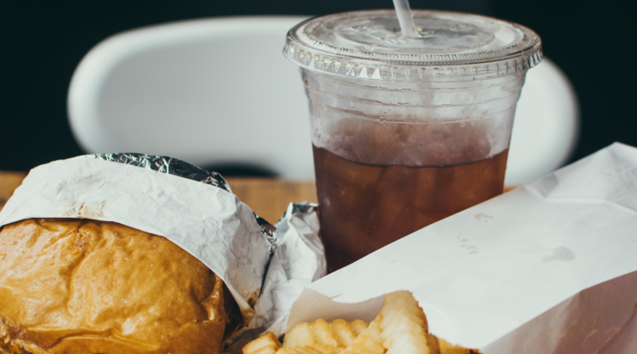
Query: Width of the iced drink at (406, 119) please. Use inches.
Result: 4.0 in
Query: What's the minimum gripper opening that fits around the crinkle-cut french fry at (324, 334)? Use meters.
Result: 0.011 m
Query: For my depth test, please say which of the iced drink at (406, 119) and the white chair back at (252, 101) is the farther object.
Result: The white chair back
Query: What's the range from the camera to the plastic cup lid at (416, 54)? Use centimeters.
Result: 26.0 cm
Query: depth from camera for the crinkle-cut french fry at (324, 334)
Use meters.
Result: 0.248 m
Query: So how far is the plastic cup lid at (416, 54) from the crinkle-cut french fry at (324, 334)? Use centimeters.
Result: 10.7 cm
